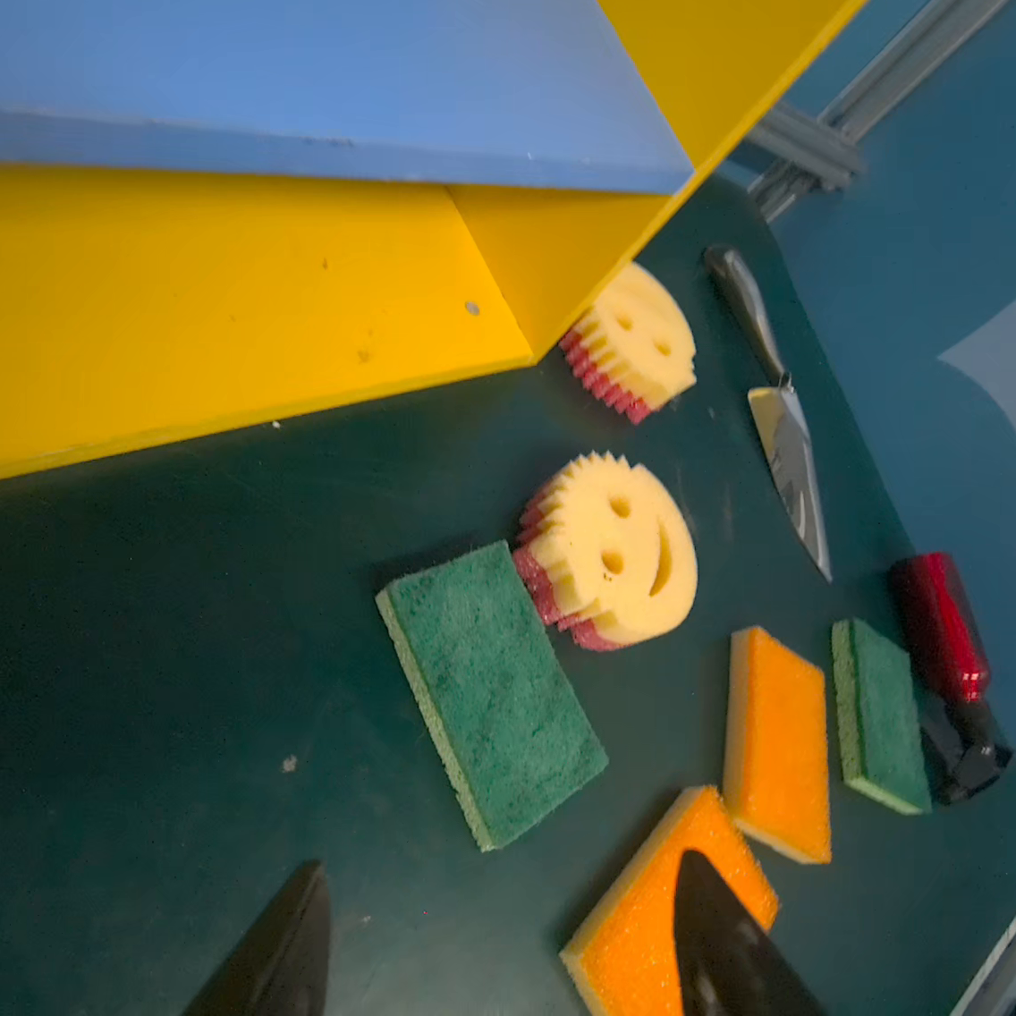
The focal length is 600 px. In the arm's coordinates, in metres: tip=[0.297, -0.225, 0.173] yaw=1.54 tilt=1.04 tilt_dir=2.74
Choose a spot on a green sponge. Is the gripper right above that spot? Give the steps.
Green sponge: pixel (510, 731)
Spot straight below the gripper: (257, 881)
Offset right in the picture ≈ 0.094 m
Offset up in the picture ≈ 0.053 m
Picture right, in the arm's axes = (cos(yaw), sin(yaw)) = (cos(1.54), sin(1.54)) = (0.031, 1.000)
Picture up, in the arm's axes = (-sin(yaw), cos(yaw)) = (-1.000, 0.031)
Move = offset right * picture right + offset up * picture up = 0.094 * (0.031, 1.000) + 0.053 * (-1.000, 0.031) = (-0.050, 0.096) m
Goal = tip + move = (0.297, -0.225) + (-0.050, 0.096) = (0.247, -0.129) m
Length of the move = sqrt((-0.050)^2 + 0.096^2) = 0.108 m
Lined up (within 0.02 m)? 0.108 >= 0.02, so no
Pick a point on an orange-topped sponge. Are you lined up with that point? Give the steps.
Orange-topped sponge: pixel (778, 712)
Spot straight below the gripper: (257, 881)
Offset right in the picture ≈ 0.291 m
Offset up in the picture ≈ 0.080 m
Picture right, in the arm's axes = (cos(yaw), sin(yaw)) = (cos(1.54), sin(1.54)) = (0.031, 1.000)
Picture up, in the arm's axes = (-sin(yaw), cos(yaw)) = (-1.000, 0.031)
Move = offset right * picture right + offset up * picture up = 0.291 * (0.031, 1.000) + 0.080 * (-1.000, 0.031) = (-0.071, 0.293) m
Goal = tip + move = (0.297, -0.225) + (-0.071, 0.293) = (0.226, 0.068) m
Length of the move = sqrt((-0.071)^2 + 0.293^2) = 0.301 m
Lined up (within 0.02 m)? 0.301 >= 0.02, so no
